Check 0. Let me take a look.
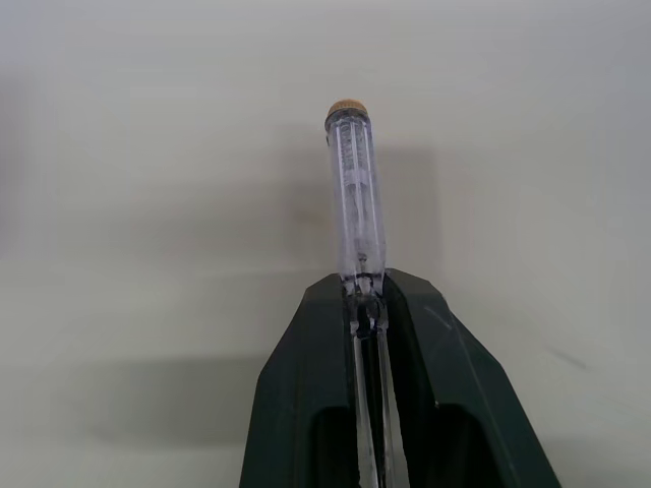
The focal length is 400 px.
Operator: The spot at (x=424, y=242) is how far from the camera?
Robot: 11.5 centimetres
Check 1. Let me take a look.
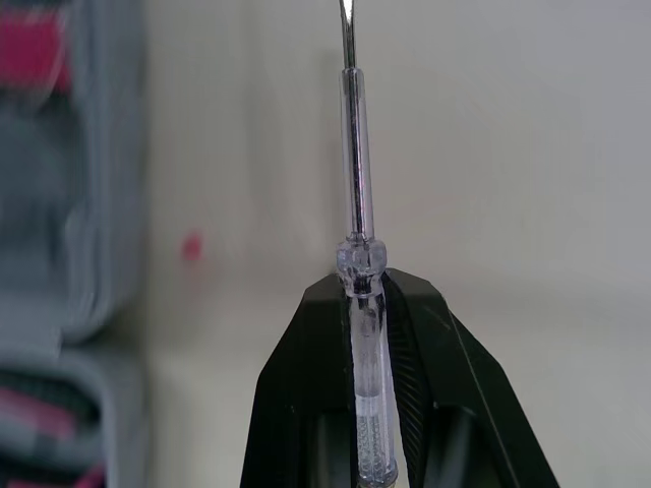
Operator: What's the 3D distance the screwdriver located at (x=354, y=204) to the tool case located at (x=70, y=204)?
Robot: 8.0 centimetres
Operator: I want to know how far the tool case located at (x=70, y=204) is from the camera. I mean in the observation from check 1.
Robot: 11.2 centimetres
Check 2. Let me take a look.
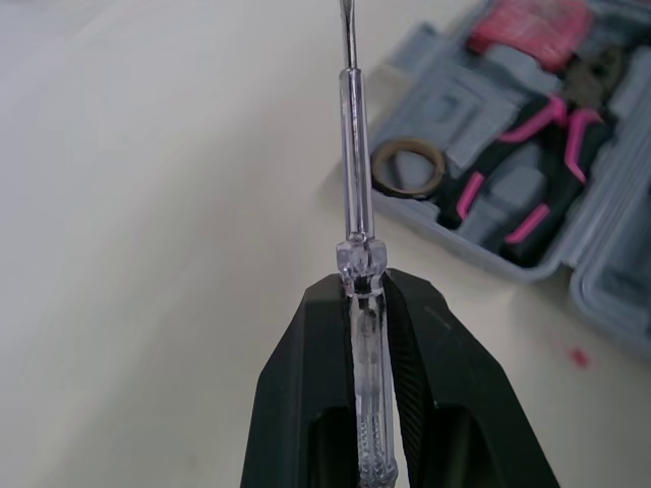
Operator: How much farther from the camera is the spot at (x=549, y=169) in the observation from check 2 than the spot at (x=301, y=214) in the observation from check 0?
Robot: 8.9 centimetres
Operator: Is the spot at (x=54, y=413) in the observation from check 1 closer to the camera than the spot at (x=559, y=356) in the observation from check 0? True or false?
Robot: False
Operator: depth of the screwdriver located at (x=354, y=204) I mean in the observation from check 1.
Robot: 10.8 centimetres
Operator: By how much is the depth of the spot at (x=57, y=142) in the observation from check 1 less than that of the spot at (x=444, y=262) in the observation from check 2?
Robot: 10.2 centimetres
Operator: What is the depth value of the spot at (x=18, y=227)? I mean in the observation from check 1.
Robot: 11.9 centimetres
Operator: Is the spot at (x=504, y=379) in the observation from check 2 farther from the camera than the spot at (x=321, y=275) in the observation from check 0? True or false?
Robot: False
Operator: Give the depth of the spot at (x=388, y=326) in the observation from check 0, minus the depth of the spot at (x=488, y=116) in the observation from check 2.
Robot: -14.4 centimetres
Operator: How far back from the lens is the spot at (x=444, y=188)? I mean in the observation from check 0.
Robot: 12.7 centimetres
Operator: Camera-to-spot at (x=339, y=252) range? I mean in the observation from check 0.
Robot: 9.6 centimetres
